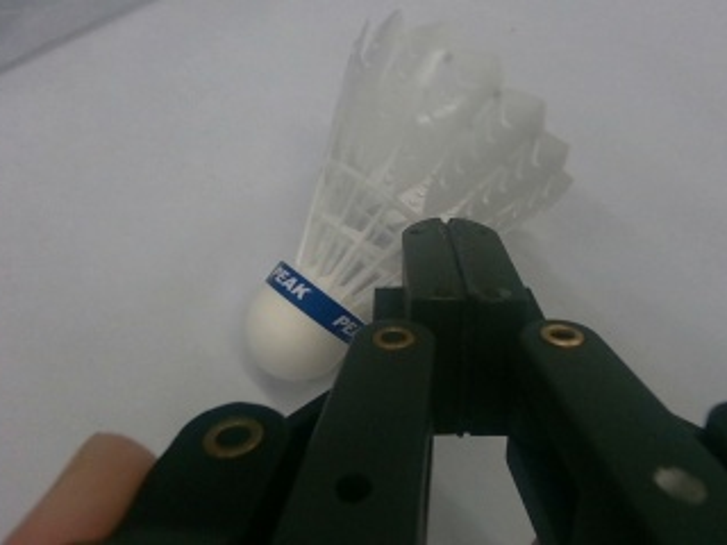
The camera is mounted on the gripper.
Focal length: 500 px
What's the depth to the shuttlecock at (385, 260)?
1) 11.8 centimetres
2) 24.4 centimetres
1) 11.8 centimetres

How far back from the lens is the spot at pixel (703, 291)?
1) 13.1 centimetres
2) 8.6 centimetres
1) 13.1 centimetres

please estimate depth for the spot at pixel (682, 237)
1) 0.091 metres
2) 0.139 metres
2) 0.139 metres

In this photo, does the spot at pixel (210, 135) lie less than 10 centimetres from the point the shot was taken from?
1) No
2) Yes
1) No

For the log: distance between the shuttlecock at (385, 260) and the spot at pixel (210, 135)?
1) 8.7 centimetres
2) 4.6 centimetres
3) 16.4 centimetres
1) 8.7 centimetres

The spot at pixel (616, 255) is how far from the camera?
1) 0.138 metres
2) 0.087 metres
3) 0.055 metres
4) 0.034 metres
1) 0.138 metres

